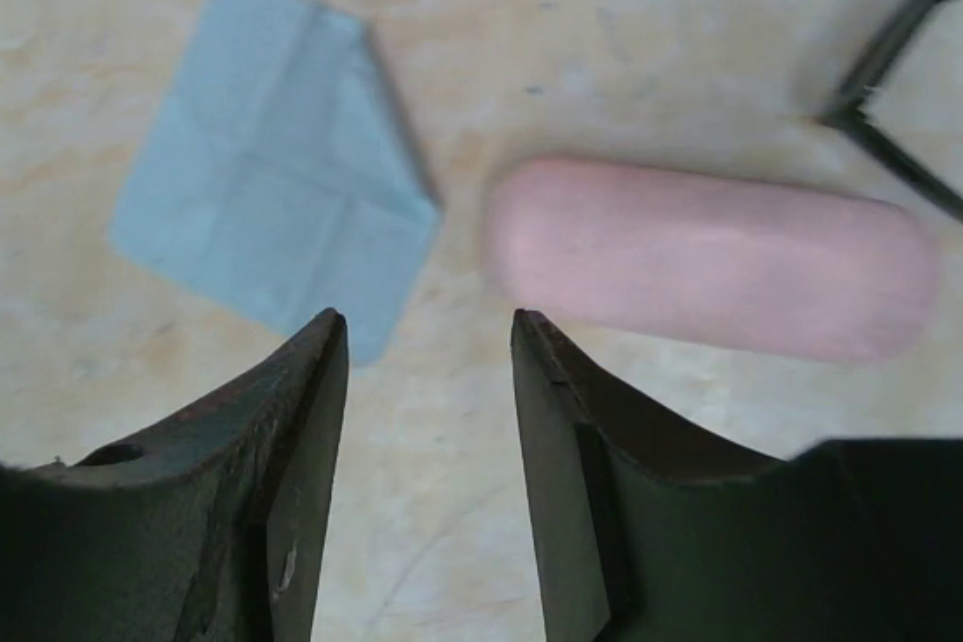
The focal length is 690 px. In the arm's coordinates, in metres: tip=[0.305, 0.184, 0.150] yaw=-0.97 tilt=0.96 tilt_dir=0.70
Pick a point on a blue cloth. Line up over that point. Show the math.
Blue cloth: pixel (269, 189)
Going straight down, the gripper lands at: (484, 302)
Offset right in the image ≈ -0.093 m
Offset up in the image ≈ 0.048 m
Image right, in the arm's axes = (cos(yaw), sin(yaw)) = (cos(-0.97), sin(-0.97)) = (0.565, -0.825)
Image up, in the arm's axes = (-sin(yaw), cos(yaw)) = (0.825, 0.565)
Move = offset right · image right + offset up · image up = -0.093 · (0.565, -0.825) + 0.048 · (0.825, 0.565) = (-0.013, 0.104) m
Target = tip + move = (0.305, 0.184) + (-0.013, 0.104) = (0.292, 0.288) m
Length of the move = √((-0.013)² + 0.104²) = 0.105 m
Lined up to begin with (within 0.02 m)? 0.105 ≥ 0.02, so no
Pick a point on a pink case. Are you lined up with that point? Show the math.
Pink case: pixel (712, 259)
Going straight down, the gripper lands at: (484, 302)
Offset right in the image ≈ 0.082 m
Offset up in the image ≈ 0.017 m
Image right, in the arm's axes = (cos(yaw), sin(yaw)) = (cos(-0.97), sin(-0.97)) = (0.565, -0.825)
Image up, in the arm's axes = (-sin(yaw), cos(yaw)) = (0.825, 0.565)
Move = offset right · image right + offset up · image up = 0.082 · (0.565, -0.825) + 0.017 · (0.825, 0.565) = (0.060, -0.058) m
Target = tip + move = (0.305, 0.184) + (0.060, -0.058) = (0.365, 0.126) m
Length of the move = √(0.060² + (-0.058)²) = 0.083 m
Lined up (within 0.02 m)? 0.083 ≥ 0.02, so no
